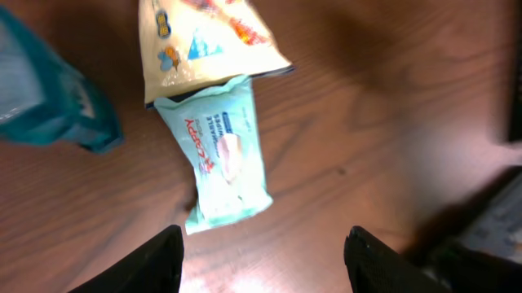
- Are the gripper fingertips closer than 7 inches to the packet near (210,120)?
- Yes.
